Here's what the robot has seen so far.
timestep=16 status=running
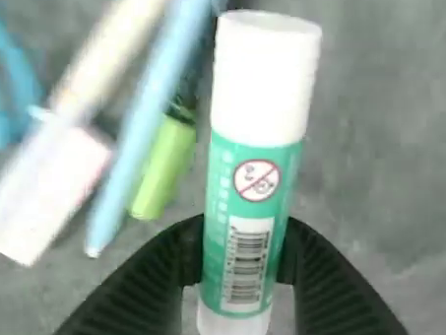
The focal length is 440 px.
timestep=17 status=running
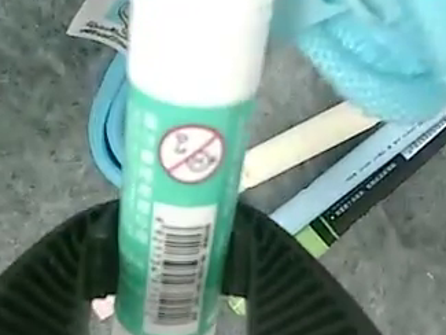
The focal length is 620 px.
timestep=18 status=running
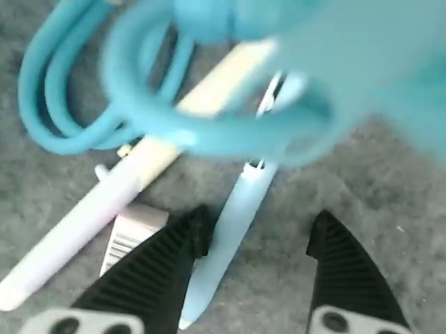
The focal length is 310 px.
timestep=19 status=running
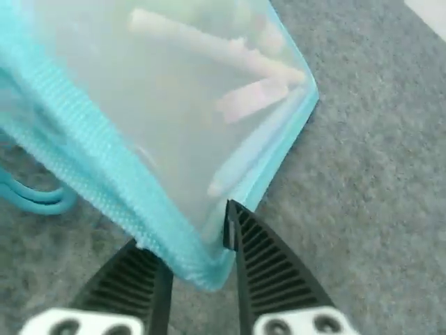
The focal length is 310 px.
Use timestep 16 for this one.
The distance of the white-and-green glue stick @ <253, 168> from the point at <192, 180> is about 9 centimeters.
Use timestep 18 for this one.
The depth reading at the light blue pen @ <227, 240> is 12 centimeters.
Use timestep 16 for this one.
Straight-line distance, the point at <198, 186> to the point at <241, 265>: 8 centimeters.
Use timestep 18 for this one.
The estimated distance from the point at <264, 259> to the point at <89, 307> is 7 centimeters.
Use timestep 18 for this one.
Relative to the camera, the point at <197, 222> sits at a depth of 11 centimeters.
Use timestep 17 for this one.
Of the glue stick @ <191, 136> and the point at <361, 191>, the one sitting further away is the point at <361, 191>.
